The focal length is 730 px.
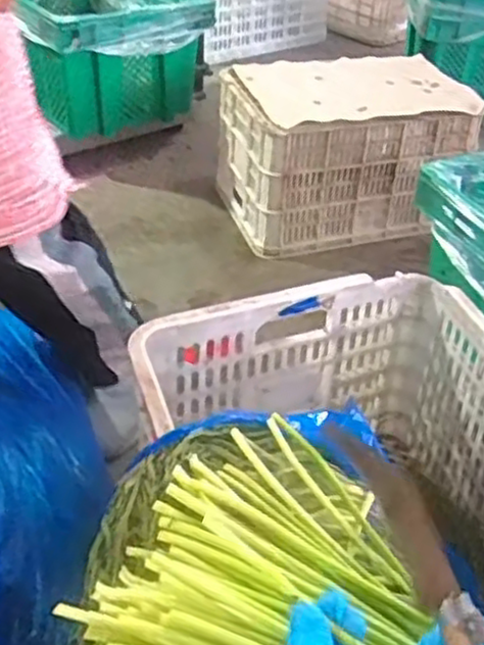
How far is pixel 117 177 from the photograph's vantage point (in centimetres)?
163.8

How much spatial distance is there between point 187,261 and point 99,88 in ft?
1.42

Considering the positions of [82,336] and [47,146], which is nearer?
[47,146]

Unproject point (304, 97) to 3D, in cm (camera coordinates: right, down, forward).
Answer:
(12.5, -45.6, 141.8)

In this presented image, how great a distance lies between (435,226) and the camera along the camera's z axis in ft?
3.52

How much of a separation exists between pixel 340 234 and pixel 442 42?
789 millimetres

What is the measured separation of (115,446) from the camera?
44.83 inches

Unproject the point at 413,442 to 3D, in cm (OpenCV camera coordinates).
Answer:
(26.5, 18.1, 113.2)

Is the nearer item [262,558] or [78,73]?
[262,558]

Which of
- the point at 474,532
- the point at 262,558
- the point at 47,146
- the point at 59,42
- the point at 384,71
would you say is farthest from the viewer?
the point at 384,71

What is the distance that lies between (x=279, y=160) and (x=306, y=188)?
98 millimetres

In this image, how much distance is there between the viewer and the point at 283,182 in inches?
55.79

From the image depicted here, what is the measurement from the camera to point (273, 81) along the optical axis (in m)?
1.44

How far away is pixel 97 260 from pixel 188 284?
0.48m

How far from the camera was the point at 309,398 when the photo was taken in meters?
1.07

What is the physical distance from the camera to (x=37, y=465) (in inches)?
34.48

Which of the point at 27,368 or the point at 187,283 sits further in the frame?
the point at 187,283

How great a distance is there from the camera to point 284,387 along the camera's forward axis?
102.6cm

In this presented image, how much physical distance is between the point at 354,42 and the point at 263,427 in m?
2.23

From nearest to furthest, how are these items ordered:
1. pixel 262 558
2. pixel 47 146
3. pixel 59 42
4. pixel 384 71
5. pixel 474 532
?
pixel 262 558, pixel 47 146, pixel 474 532, pixel 59 42, pixel 384 71

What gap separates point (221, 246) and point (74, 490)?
2.489 feet

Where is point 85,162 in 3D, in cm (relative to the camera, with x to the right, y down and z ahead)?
(-34.1, -35.6, 161.4)

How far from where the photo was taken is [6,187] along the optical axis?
78.3 cm
